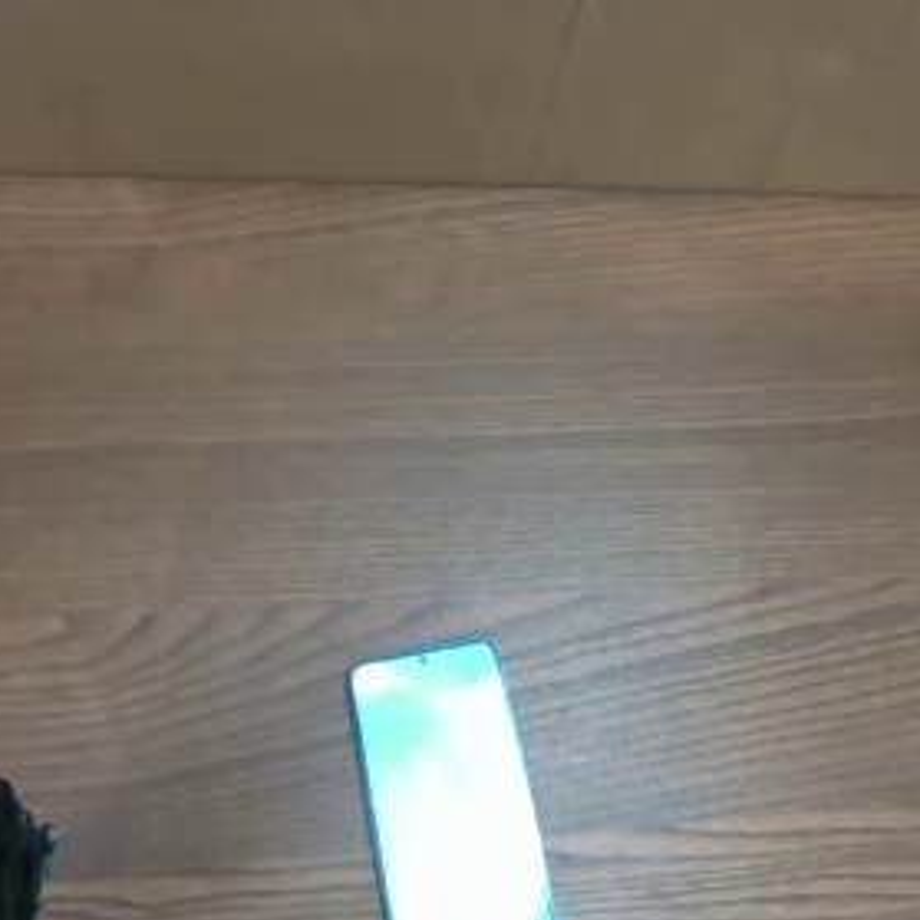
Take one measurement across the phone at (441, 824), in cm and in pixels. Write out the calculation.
Physical span ≈ 7.6 cm
Opposite edges: (373, 838), (531, 807)
Apparent span = √((531 − 373)² + (838 − 807)²) = 161 px
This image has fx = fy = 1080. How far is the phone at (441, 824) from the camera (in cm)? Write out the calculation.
Distance = focal length × physical span / apparent span = 1080 × 7.6 / 161 = 51.0 cm
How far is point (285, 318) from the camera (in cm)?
60.0
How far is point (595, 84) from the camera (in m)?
0.588
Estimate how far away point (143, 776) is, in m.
0.500
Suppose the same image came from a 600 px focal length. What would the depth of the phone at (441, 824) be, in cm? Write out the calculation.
Distance = focal length × physical span / apparent span = 600 × 7.6 / 161 = 28.3 cm
